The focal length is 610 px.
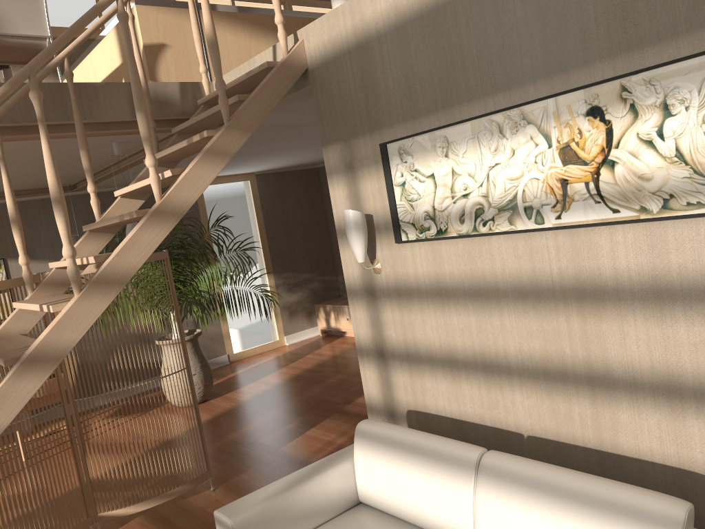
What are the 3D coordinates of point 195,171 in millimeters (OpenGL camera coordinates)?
(-737, 434, -2859)

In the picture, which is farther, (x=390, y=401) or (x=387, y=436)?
(x=390, y=401)

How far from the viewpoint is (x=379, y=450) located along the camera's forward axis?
8.73 ft

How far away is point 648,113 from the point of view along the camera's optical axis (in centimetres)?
196

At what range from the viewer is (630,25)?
6.44 feet

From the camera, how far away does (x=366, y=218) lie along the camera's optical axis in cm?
315

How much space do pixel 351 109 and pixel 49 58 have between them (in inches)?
53.8

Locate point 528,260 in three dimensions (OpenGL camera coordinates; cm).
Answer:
(70, 2, -243)

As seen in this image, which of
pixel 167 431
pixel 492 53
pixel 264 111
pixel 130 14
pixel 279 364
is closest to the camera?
pixel 492 53

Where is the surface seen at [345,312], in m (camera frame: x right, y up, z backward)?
(-0.10, -0.64, -8.12)

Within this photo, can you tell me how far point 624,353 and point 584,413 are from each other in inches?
12.6

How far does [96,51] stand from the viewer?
223 inches

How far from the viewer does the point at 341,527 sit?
2580 millimetres

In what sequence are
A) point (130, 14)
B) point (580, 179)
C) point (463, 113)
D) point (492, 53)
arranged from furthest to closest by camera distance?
point (130, 14) > point (463, 113) > point (492, 53) > point (580, 179)

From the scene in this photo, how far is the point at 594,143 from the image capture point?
2.12 m

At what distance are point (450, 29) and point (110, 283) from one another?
5.84ft

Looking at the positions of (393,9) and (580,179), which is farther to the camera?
(393,9)

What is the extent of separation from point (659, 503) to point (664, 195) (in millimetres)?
942

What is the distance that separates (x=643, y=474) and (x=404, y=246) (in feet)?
4.56

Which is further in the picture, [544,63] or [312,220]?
[312,220]

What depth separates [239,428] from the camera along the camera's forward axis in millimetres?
5297

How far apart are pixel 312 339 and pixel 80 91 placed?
18.0 feet

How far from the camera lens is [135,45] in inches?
144
